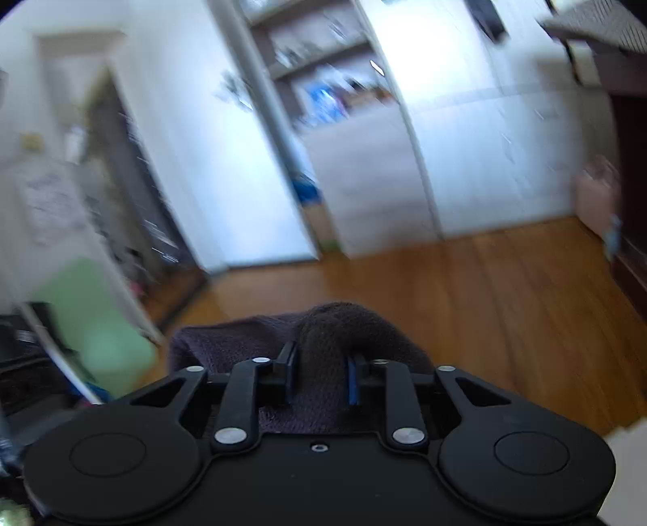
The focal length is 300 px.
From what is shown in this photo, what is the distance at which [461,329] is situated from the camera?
0.754m

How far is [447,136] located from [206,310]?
147.3 cm

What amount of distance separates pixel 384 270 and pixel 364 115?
644 mm

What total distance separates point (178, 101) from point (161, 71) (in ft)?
0.862

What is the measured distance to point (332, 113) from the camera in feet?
3.857

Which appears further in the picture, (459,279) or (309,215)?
(309,215)

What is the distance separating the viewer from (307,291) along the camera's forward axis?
4.349 feet

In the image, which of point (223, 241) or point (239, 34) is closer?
point (239, 34)

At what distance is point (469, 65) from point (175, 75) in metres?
1.479

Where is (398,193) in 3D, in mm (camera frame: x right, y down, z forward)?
(348, -358, 1182)

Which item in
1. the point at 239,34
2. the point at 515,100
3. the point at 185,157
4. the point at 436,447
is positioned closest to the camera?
the point at 436,447

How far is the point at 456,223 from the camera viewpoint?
1159 millimetres

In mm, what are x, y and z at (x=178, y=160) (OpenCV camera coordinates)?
(-814, -718, 1589)

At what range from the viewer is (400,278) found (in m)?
1.125

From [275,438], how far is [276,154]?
144.7cm

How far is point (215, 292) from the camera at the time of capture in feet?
5.906

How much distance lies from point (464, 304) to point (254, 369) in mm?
889

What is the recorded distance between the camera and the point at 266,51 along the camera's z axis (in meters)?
1.147

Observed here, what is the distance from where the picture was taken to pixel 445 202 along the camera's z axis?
1134 millimetres

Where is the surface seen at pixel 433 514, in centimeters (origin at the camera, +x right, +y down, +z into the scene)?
(1.9, 3.8, 3.5)

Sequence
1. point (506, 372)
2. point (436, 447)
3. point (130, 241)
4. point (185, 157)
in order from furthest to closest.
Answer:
point (130, 241)
point (185, 157)
point (506, 372)
point (436, 447)

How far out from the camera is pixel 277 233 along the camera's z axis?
5.173ft

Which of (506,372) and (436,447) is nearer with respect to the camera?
(436,447)
